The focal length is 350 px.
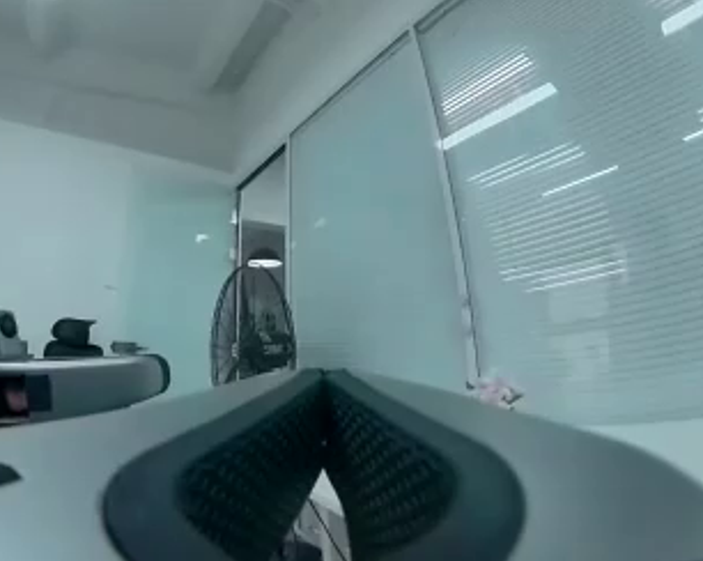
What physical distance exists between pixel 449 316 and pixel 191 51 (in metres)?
2.840

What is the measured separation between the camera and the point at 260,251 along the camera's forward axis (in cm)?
241.0

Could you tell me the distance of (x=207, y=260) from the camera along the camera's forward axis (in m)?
2.455

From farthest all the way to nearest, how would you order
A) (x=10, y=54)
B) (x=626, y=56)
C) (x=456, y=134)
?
(x=10, y=54)
(x=456, y=134)
(x=626, y=56)

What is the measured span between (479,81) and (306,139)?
109.5 centimetres

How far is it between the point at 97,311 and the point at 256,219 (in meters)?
1.299

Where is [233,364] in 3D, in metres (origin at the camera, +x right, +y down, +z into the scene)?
(-0.513, 0.382, 1.495)

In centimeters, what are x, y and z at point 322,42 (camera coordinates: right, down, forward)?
(-15.5, -142.9, 177.4)

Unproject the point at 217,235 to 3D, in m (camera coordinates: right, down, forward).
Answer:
(-1.033, -0.323, 2.531)

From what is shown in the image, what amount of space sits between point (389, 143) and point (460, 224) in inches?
19.86

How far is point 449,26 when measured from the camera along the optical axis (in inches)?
44.39

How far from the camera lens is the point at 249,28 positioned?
2.210 metres

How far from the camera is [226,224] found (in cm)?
258.9

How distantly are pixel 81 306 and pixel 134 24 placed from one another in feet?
7.094

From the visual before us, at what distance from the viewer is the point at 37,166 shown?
174.8cm

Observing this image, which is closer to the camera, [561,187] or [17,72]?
[561,187]

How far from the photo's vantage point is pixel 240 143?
262.5 cm

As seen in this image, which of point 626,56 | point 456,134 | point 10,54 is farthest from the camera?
point 10,54

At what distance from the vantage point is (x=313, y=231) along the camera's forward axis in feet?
5.732

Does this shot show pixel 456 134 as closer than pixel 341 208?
Yes

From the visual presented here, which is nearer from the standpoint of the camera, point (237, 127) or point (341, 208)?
point (341, 208)

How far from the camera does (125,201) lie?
2122 millimetres

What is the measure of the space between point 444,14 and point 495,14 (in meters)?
0.258
